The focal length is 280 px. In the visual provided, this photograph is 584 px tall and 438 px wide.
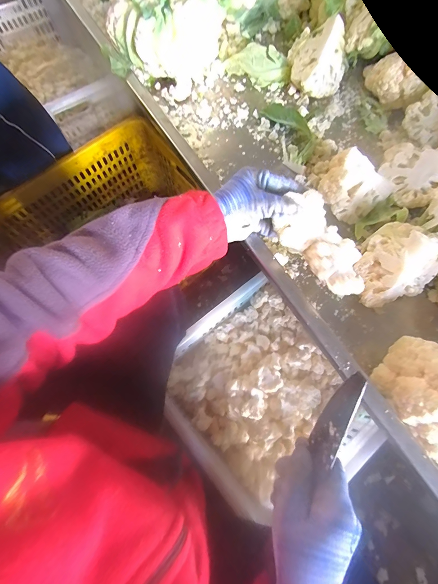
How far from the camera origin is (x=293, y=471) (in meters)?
0.261

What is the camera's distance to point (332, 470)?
0.822 feet

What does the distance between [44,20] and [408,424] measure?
1.383 meters

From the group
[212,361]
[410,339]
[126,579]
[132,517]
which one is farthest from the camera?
[212,361]

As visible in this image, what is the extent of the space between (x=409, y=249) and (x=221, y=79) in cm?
45.4

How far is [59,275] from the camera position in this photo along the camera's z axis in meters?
0.254

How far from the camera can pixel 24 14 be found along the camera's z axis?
856mm

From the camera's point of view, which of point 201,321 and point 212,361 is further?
point 212,361

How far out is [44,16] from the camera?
88.7 centimetres

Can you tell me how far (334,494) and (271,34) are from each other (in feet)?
2.540

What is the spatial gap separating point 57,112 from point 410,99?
0.759 meters

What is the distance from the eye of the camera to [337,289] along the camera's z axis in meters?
0.325

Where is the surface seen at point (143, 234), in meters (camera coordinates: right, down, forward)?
(-0.075, -0.057, 0.282)

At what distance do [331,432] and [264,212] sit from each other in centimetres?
22.8

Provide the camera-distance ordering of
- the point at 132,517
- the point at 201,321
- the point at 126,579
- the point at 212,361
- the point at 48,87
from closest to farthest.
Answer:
the point at 126,579 < the point at 132,517 < the point at 201,321 < the point at 212,361 < the point at 48,87

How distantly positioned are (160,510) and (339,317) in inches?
12.38

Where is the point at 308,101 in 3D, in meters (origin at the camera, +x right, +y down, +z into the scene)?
(0.162, -0.345, 0.516)

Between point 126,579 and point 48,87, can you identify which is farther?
point 48,87

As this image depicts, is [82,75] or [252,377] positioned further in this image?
[82,75]

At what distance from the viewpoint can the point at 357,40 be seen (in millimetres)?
474

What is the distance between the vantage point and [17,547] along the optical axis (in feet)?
0.437

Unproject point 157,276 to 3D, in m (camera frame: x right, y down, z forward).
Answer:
(-0.065, -0.016, 0.300)

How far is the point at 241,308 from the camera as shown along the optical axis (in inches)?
24.11
